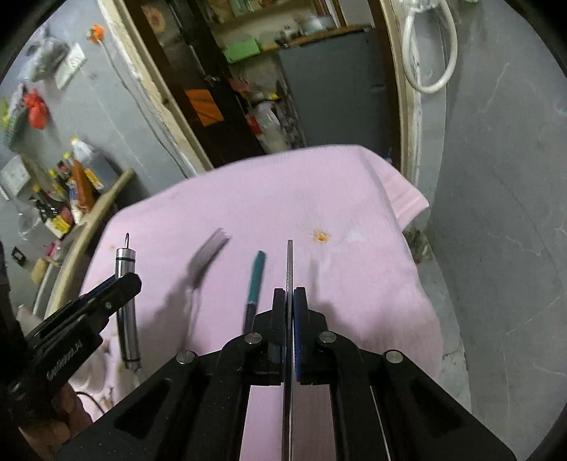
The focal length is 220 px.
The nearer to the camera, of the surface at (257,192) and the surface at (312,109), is the surface at (257,192).
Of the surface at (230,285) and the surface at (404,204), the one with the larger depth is the surface at (404,204).
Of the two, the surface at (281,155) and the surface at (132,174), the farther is the surface at (132,174).
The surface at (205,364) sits 6.5 centimeters from the camera.
